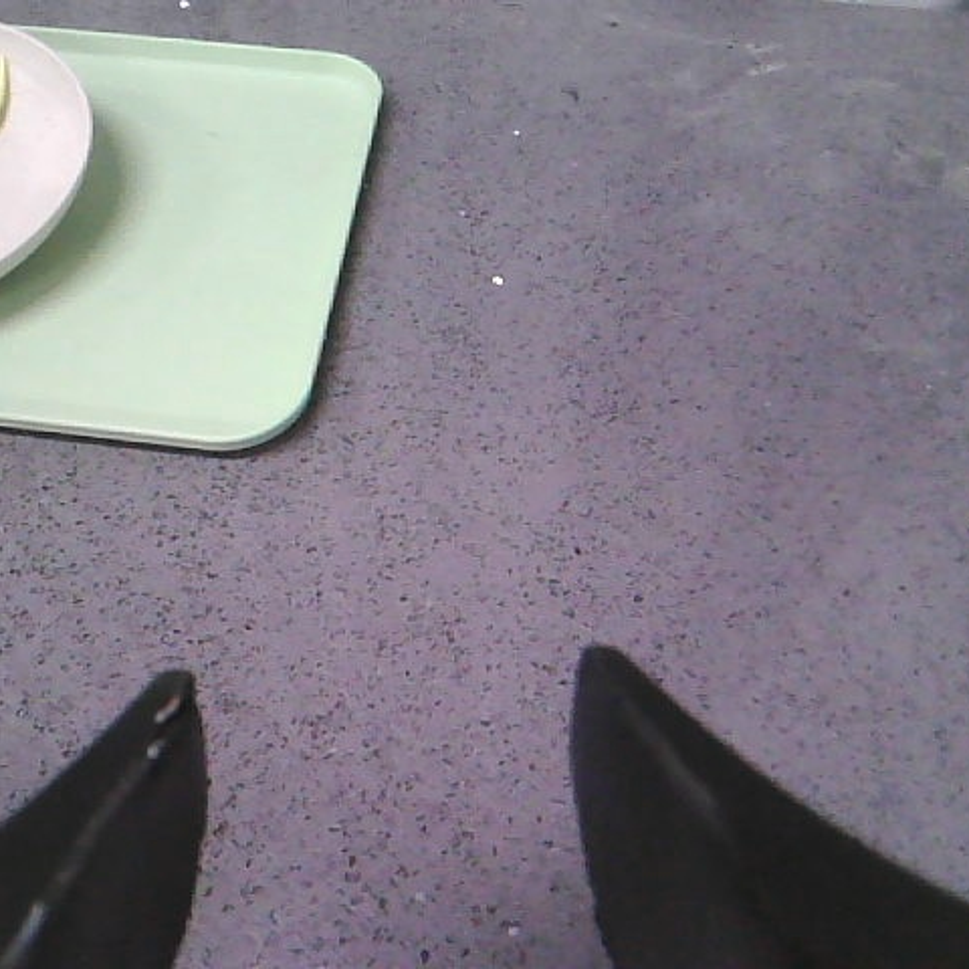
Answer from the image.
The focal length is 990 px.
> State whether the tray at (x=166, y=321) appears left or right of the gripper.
Left, judging by the image.
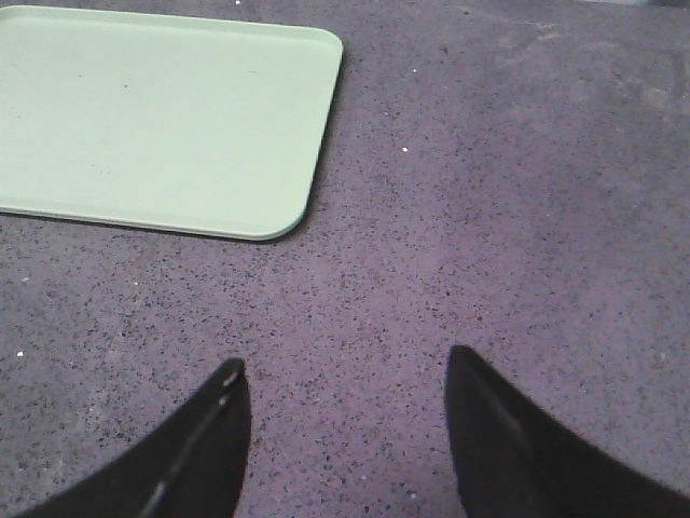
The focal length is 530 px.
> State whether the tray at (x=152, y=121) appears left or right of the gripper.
Left, judging by the image.
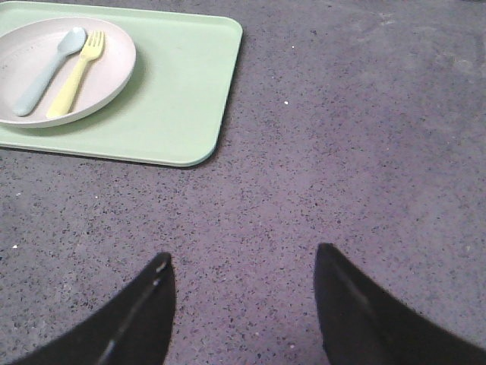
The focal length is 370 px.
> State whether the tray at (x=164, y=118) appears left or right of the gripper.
Left, judging by the image.
